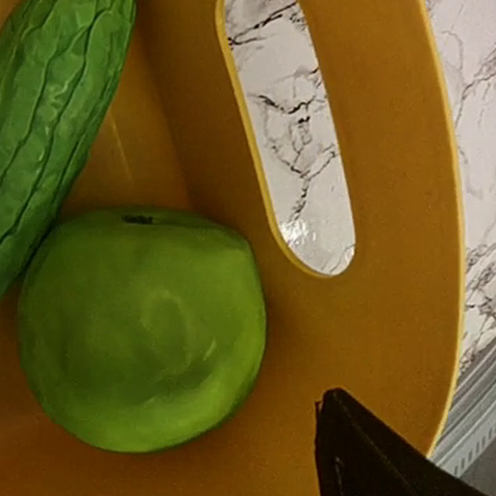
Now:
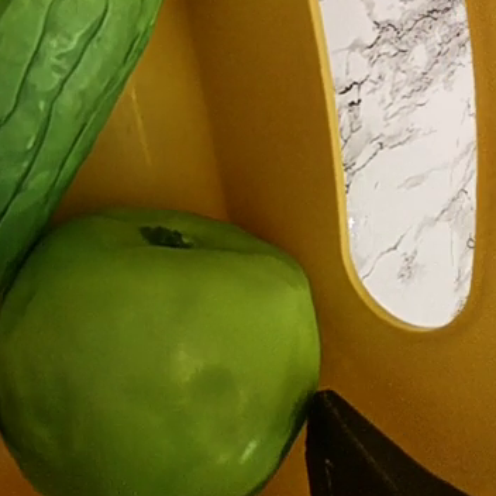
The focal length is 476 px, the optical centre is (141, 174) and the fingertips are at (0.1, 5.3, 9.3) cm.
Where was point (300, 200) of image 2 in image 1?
[240, 191]
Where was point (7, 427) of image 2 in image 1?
[29, 366]
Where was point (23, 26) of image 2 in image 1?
[31, 79]
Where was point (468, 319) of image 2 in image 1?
[357, 264]
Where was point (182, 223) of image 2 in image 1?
[153, 213]
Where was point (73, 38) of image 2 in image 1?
[65, 84]
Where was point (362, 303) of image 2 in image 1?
[287, 259]
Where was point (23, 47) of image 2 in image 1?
[32, 92]
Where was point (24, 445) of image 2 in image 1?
[43, 376]
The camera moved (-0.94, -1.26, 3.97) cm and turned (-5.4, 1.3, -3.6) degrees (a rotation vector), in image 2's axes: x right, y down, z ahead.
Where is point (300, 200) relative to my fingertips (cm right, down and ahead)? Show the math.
In image 1: (240, 191)
Lens distortion: small
Corrected for the turn = (240, 191) rotated by (5.4, -1.3, 3.6) degrees = (229, 152)
Shift in x = 229 - 300 = -71 px
Pixels from centre = 229 - 141 = 88 px
Depth = (focal length * move right - pixels from centre * move ahead) / shift = (476 * (-0.94) - 88 * 3.97) / (-71) = (-447.44 - 349.36) / (-71) = -796.8 / (-71) = 11.2 cm
Right of the camera: about 3.9 cm
Down from the camera: about 0.6 cm
Offset = (right, down, depth) - fingertips = (3.9, 0.6, 11.2) - (0.1, 5.3, 9.3) = (3.8, -4.7, 1.9) cm
Between the fingers? no
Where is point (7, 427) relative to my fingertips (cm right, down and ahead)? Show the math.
In image 1: (29, 366)
Lens distortion: too large to triangulate
Depth: about 8.7 cm
Right of the camera: about -2.8 cm
Down from the camera: about 5.3 cm
Offset = (right, down, depth) - fingertips = (-2.8, 5.3, 8.7) - (0.1, 5.3, 9.3) = (-2.9, 0.0, -0.6) cm
Between the fingers? maybe
